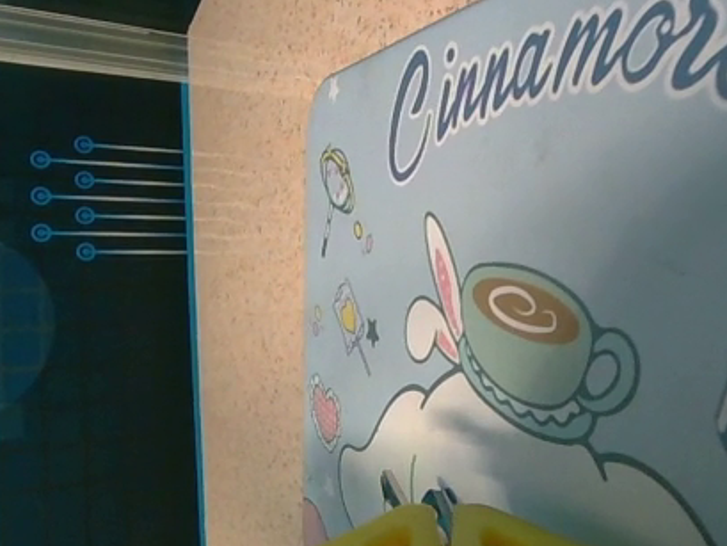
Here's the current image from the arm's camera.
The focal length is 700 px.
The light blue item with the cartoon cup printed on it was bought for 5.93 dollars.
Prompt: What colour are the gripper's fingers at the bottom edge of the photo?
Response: The gripper's fingers are yellow.

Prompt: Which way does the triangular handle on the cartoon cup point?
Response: The cartoon cup's handle is rounded, not triangular, and it sticks out to the right.

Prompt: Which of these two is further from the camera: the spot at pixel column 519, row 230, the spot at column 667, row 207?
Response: spot at pixel column 519, row 230

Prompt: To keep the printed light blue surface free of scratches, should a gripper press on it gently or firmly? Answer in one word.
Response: Gently

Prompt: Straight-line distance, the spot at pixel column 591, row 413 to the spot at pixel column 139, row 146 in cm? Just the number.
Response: 74

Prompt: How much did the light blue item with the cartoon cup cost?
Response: 5.93 dollars

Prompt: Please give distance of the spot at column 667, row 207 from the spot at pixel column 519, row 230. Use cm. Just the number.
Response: 3

